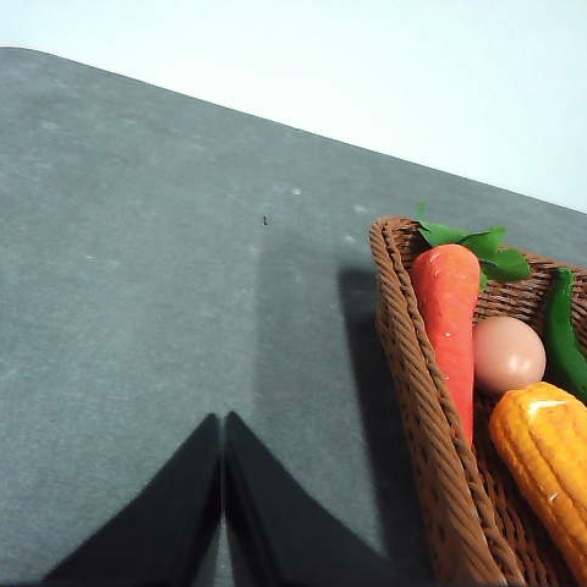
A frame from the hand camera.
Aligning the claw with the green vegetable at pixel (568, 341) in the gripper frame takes 22.3 centimetres to the right and 8.5 centimetres down.
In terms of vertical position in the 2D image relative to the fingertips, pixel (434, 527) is further down.
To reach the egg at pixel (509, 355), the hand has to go right.
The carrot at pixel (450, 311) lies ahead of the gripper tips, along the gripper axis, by 19.5 centimetres.
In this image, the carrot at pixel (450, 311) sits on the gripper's right.
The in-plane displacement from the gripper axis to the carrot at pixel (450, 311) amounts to 13.1 centimetres to the right and 5.2 centimetres down.
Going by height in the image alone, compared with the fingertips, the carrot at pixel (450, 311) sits higher.
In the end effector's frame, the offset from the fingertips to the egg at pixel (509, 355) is 16.1 centimetres to the right, 7.2 centimetres down and 17.9 centimetres forward.
